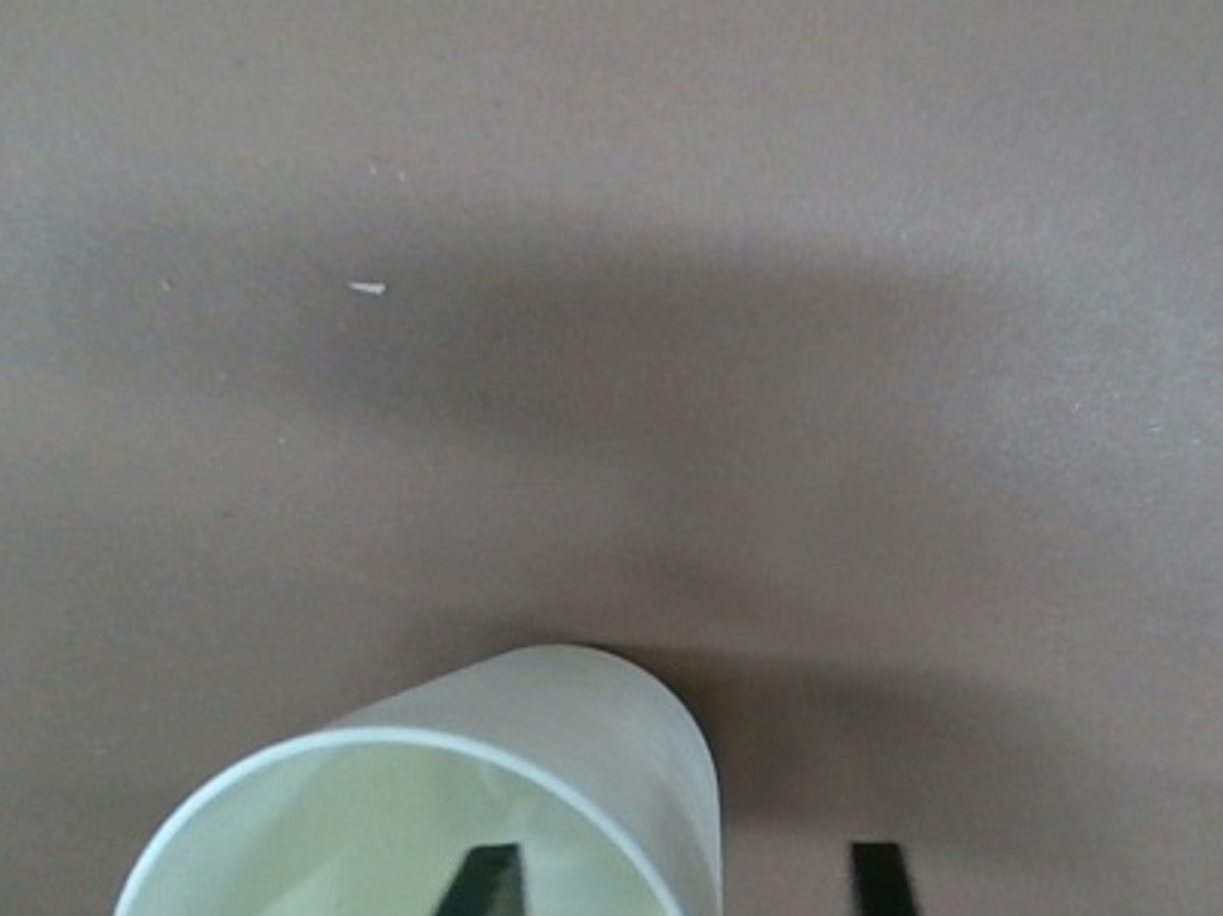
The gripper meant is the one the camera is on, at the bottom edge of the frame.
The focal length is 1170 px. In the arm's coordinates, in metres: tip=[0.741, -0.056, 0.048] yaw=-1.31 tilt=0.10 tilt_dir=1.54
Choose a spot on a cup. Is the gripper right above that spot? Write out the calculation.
Cup: pixel (579, 772)
Spot straight below the gripper: (706, 831)
Error right in the image ≈ -0.009 m
Error up in the image ≈ 0.026 m
Image right, in the arm's axes = (cos(yaw), sin(yaw)) = (cos(-1.31), sin(-1.31)) = (0.258, -0.966)
Image up, in the arm's axes = (-sin(yaw), cos(yaw)) = (0.966, 0.258)
Move = error right × image right + error up × image up = -0.009 × (0.258, -0.966) + 0.026 × (0.966, 0.258) = (0.023, 0.015) m
New position = tip + move = (0.741, -0.056) + (0.023, 0.015) = (0.764, -0.041) m
Distance to move = √(0.023² + 0.015²) = 0.027 m
Lined up (within 0.02 m)? 0.027 ≥ 0.02, so no
